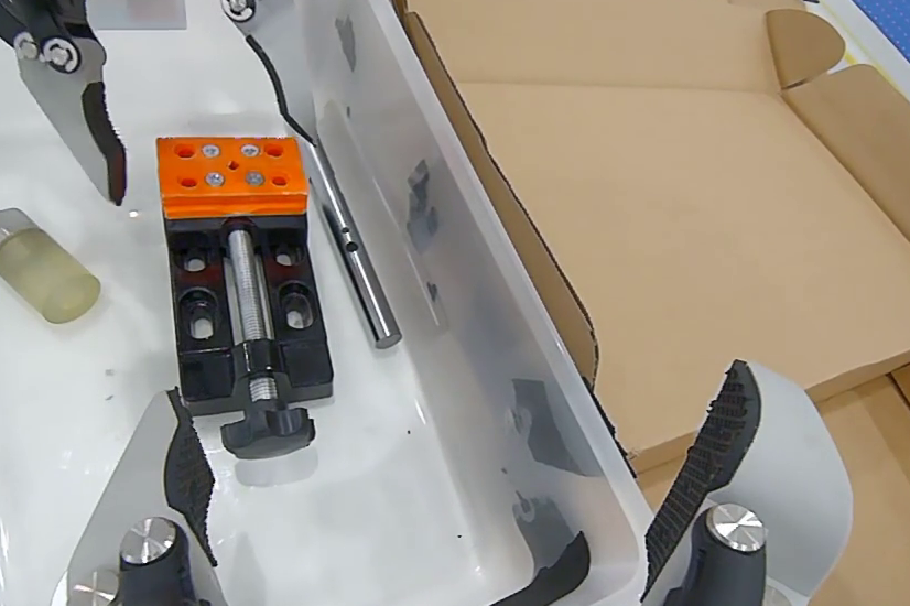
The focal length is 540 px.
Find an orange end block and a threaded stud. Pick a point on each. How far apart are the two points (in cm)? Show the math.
Orange end block: at (234, 179), depth ~ 21.4 cm
Threaded stud: at (41, 273), depth ~ 20.4 cm
Difference in the image plane ~ 8.0 cm
Depth difference = 21.4 - 20.4 = 1.0 cm
Straight-line distance = sqrt(difference in the image plane**2 + depth difference**2) = sqrt(8.0**2 + 1.0**2) = 8.1 cm
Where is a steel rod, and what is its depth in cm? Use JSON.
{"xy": [356, 253], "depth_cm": 25.7}
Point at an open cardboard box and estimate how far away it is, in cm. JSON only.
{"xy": [717, 233], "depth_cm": 27.3}
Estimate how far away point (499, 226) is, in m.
0.174
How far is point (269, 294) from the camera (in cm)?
21.9
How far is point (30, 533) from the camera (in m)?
0.188
